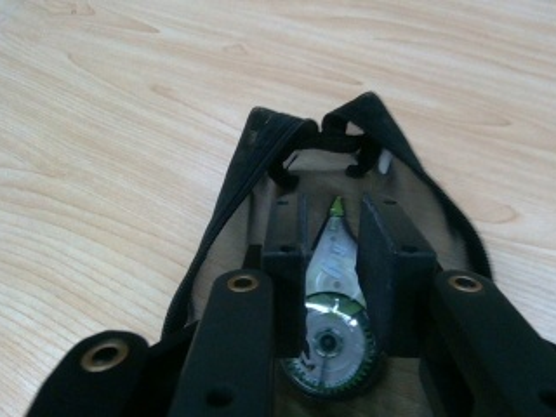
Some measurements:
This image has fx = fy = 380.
So how far is pixel 153,216 from pixel 65,299 in mm? Digits only.
65
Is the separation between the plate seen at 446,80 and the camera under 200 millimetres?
Plate not visible.
Tell me how far into the scene pixel 6,304 sits, measured from the camera. Give it in mm. Digits only.
216
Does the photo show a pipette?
No.
Locate the wooden table and estimate the distance from the camera (mm).
58,131, 275 millimetres
